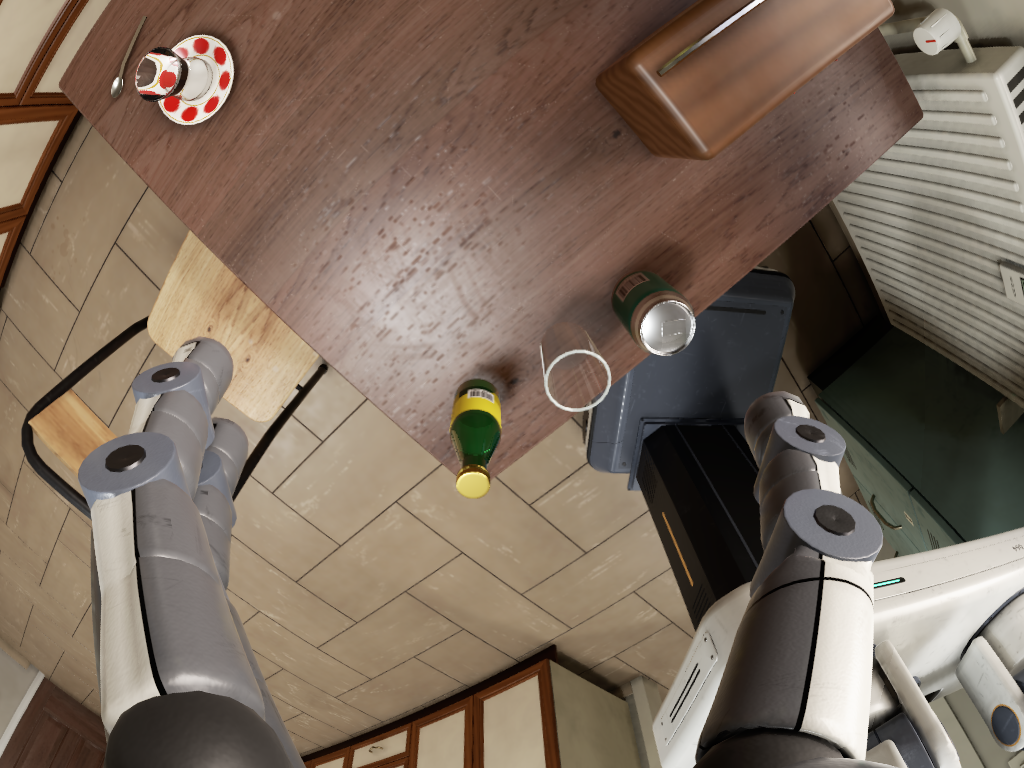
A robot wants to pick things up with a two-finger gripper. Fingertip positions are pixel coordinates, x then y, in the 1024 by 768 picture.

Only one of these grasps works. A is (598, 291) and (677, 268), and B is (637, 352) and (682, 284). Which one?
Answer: B

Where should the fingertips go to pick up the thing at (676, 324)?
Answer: [[624, 345], [688, 285]]

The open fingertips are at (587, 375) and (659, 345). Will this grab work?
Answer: No

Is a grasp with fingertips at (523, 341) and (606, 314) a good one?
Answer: No

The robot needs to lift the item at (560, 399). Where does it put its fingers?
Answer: [[534, 382], [612, 354]]

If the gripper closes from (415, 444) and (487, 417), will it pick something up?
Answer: No

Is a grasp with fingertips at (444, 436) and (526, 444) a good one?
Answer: No

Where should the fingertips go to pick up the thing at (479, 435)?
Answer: [[446, 458], [501, 460]]

